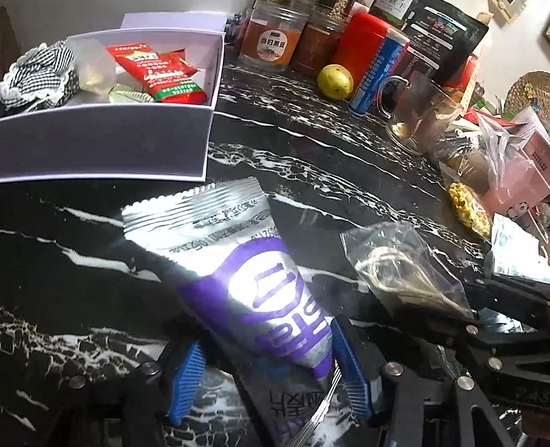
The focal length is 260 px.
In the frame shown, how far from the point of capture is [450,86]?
0.30m

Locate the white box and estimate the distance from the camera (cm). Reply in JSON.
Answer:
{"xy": [102, 147], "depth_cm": 13.4}

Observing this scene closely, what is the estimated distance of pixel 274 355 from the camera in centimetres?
8.9

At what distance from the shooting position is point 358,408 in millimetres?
67

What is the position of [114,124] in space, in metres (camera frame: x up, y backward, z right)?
(0.062, -0.124, -0.094)

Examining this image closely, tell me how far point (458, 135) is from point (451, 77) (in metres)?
0.12

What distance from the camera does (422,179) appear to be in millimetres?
302

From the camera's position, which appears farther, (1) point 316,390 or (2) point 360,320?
(2) point 360,320

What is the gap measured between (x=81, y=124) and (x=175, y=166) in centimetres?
7.2

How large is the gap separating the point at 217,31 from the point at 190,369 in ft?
1.15

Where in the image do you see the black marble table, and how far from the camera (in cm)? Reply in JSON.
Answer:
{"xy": [60, 303], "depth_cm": 9.7}

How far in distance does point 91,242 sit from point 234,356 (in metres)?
0.10

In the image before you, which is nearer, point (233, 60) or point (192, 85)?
point (192, 85)

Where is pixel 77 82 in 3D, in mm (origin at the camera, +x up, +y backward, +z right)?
(157, -181, -202)

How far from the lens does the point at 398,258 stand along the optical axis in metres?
0.15

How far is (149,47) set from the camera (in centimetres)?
22.3

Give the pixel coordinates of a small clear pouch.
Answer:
(93, 65)

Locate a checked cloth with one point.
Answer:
(39, 75)

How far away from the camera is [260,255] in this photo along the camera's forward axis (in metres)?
0.09

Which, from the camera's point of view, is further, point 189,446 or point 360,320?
point 360,320

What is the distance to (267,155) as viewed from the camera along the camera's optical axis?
0.711 feet
